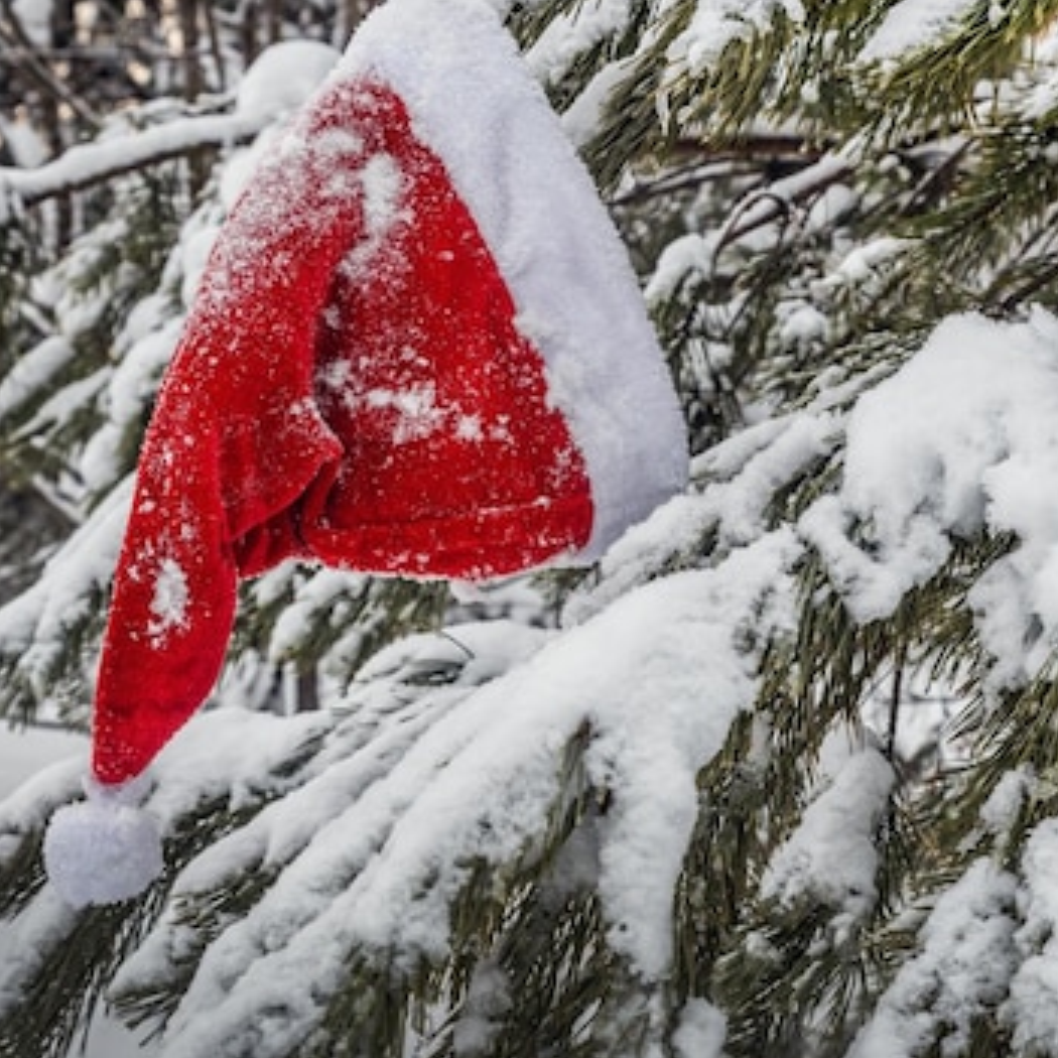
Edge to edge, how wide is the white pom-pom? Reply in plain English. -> A grasp on the white pom-pom requires a jaw opening of about 5.5 cm.
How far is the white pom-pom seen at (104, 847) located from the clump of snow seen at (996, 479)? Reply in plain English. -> distance from the white pom-pom seen at (104, 847) to the clump of snow seen at (996, 479) is roughly 40.1 cm
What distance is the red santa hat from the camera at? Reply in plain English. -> The camera is separated from the red santa hat by 82.5 cm.
